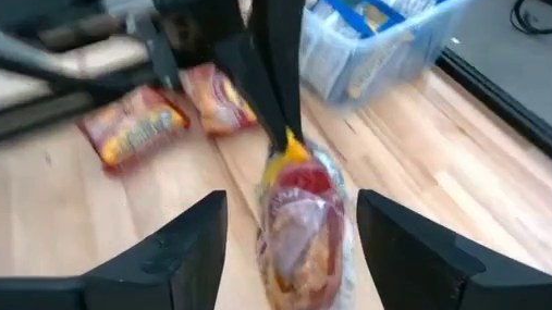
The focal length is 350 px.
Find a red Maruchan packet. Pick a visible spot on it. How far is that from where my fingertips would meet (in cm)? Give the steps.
Where the fingertips would meet: at (297, 202), depth ≈ 10.9 cm
Red Maruchan packet: at (136, 124), depth ≈ 48.7 cm
Ahead = object depth − fingertip depth = 48.7 − 10.9 = 37.8 cm
Right of the fingertips ≈ -18.6 cm
Down from the fingertips ≈ -4.3 cm
Straight-line distance = √(ahead² + right² + down²) = √(37.8² + (-18.6)² + (-4.3)²) = 42.3 cm
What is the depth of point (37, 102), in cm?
55.1
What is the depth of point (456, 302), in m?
0.06
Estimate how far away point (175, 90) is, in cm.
57.3
